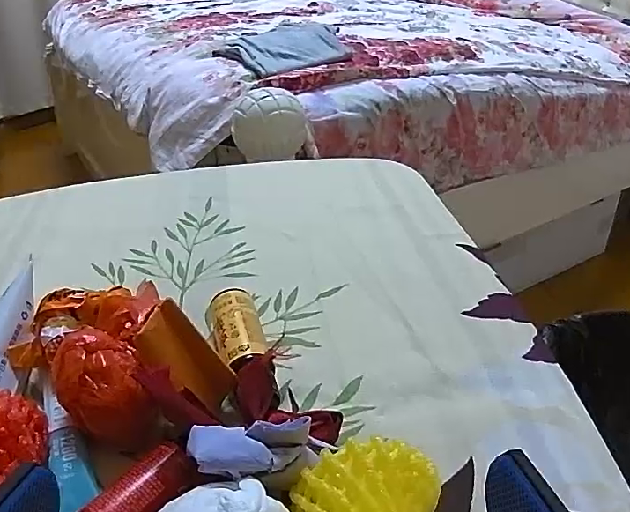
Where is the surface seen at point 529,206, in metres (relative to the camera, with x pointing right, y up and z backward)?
(0.471, 0.115, -1.124)

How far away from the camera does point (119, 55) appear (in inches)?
40.38

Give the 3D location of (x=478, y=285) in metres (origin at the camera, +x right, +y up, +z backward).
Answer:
(0.103, -0.017, -0.331)

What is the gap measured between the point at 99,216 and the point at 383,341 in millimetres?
242

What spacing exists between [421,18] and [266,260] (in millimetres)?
1185

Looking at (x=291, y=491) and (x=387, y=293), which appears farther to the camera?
(x=387, y=293)

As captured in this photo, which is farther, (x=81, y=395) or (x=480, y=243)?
(x=480, y=243)

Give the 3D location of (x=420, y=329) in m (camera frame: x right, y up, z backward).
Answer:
(0.058, -0.039, -0.290)

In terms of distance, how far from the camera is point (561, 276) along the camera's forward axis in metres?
1.442

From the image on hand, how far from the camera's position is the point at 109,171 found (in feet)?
5.086

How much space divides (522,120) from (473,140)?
0.467ft

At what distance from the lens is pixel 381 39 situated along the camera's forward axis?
927 millimetres

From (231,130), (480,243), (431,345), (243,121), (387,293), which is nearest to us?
(431,345)

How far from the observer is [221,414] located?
0.217m

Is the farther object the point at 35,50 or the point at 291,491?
the point at 35,50

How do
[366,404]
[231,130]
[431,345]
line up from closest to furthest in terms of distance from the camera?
1. [366,404]
2. [431,345]
3. [231,130]

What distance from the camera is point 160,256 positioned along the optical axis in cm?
34.4

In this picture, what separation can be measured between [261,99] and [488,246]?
670mm

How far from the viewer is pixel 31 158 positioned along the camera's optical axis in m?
2.203

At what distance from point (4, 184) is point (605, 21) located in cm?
234.7

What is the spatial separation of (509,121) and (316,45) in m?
0.392

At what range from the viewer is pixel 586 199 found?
128.3cm

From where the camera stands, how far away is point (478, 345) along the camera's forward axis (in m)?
0.283
